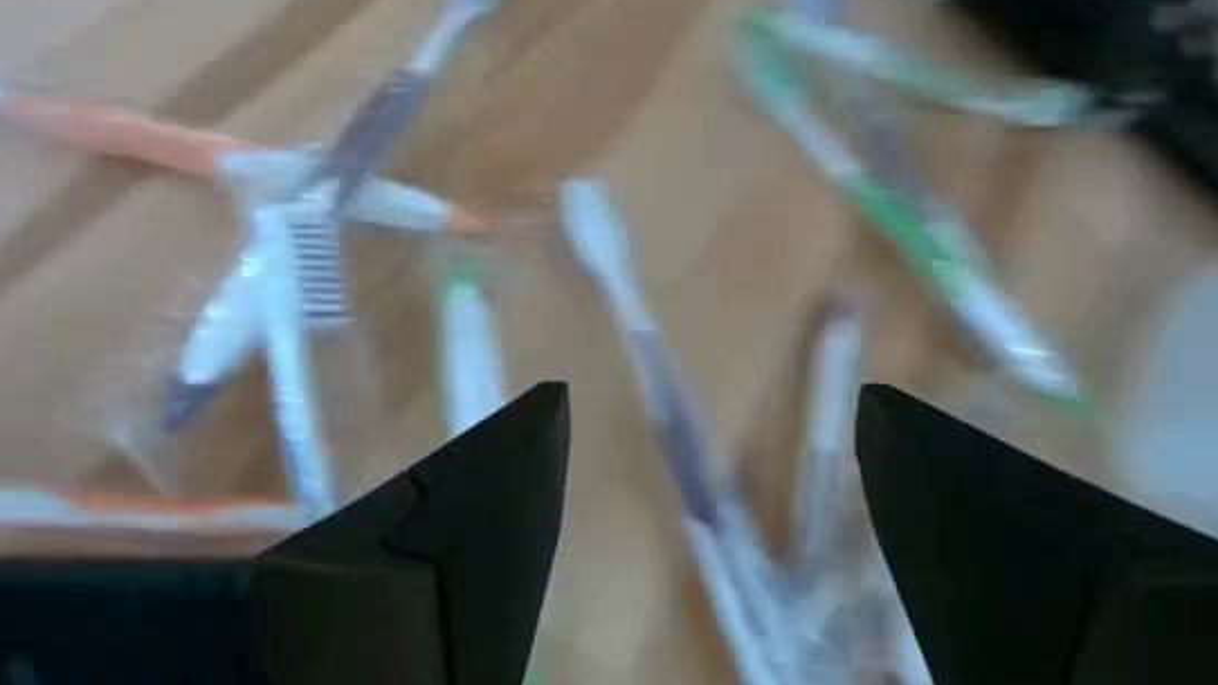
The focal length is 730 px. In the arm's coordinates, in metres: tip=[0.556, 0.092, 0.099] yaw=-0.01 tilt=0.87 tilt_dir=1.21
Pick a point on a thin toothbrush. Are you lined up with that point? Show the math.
Thin toothbrush: at (742, 600)
Spot straight below the gripper: (536, 508)
Error right in the picture ≈ 0.059 m
Error up in the picture ≈ -0.021 m
Picture right, in the arm's axes = (cos(yaw), sin(yaw)) = (cos(-0.01), sin(-0.01)) = (1.000, -0.010)
Picture up, in the arm's axes = (-sin(yaw), cos(yaw)) = (0.010, 1.000)
Move = error right × picture right + error up × picture up = 0.059 × (1.000, -0.010) + (-0.021) × (0.010, 1.000) = (0.059, -0.022) m
New position = tip + move = (0.556, 0.092) + (0.059, -0.022) = (0.615, 0.070) m
Distance to move = √(0.059² + (-0.022)²) = 0.063 m
Lined up (within 0.02 m)? 0.063 ≥ 0.02, so no
